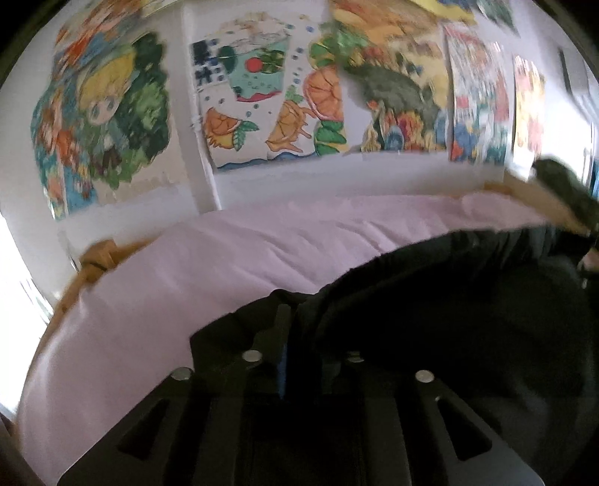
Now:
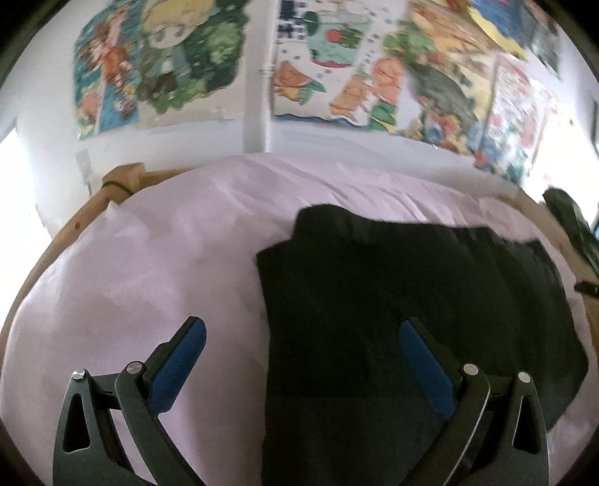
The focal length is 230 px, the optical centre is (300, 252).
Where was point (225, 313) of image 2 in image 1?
hidden
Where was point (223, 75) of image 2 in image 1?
[158, 139]
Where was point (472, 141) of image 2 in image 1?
[440, 134]
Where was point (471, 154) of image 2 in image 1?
[442, 148]
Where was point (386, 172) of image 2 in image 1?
[345, 200]
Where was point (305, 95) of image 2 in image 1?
[239, 139]
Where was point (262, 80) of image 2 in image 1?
[194, 135]
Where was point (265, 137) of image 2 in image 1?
[214, 192]
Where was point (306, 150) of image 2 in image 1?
[258, 196]
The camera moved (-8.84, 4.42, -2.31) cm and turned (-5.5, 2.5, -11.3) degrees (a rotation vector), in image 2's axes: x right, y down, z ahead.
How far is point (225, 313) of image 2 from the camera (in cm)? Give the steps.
In image 1: hidden, so can't triangulate
Depth by eye ≈ 17.5 cm
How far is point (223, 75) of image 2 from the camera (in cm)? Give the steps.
In image 1: (158, 139)
Lens distortion: too large to triangulate
Depth by eye ≈ 32.5 cm
